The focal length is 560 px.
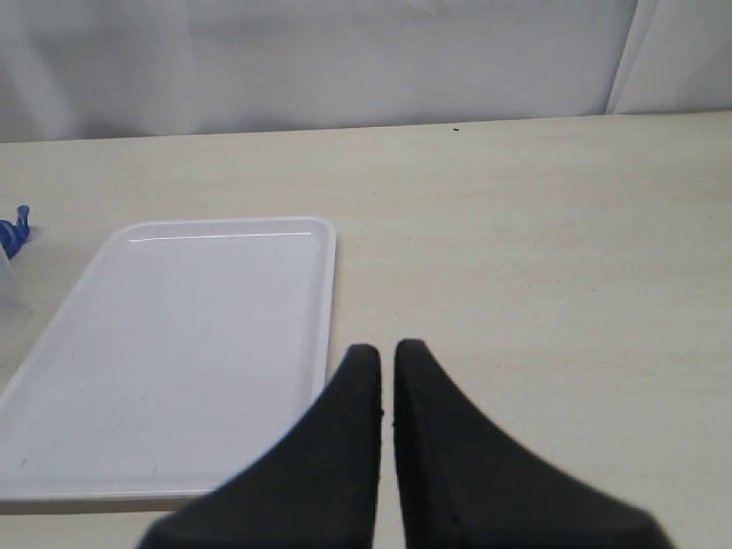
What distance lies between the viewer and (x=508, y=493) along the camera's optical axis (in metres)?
0.061

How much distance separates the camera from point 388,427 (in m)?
0.330

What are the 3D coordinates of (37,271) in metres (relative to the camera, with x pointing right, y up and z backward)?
(-0.275, -0.016, -0.478)

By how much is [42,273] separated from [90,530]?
0.846 feet

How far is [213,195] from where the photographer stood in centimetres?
57.2

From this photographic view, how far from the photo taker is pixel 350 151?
2.112ft

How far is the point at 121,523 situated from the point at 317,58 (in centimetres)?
51.3

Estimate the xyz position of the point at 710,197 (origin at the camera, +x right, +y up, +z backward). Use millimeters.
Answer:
(317, 51, -521)

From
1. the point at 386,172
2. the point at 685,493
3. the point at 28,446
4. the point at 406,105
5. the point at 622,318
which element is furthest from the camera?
the point at 406,105

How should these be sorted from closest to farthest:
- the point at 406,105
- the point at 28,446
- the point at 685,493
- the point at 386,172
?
the point at 685,493
the point at 28,446
the point at 386,172
the point at 406,105

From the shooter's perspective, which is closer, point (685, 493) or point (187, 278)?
point (685, 493)

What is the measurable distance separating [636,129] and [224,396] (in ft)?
1.801

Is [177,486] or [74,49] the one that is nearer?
[177,486]

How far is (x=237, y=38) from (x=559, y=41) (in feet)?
1.181

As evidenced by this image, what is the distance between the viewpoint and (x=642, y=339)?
0.378 m

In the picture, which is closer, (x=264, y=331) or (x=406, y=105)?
(x=264, y=331)

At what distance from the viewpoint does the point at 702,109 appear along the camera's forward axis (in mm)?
675

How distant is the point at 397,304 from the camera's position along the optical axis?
16.42 inches

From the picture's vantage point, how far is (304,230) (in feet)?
1.654

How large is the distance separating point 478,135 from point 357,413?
24.17 inches

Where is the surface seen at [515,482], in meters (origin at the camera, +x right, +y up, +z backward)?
(0.017, -0.026, -0.064)

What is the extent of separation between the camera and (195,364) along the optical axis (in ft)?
1.238

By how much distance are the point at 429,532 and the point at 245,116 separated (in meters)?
0.680
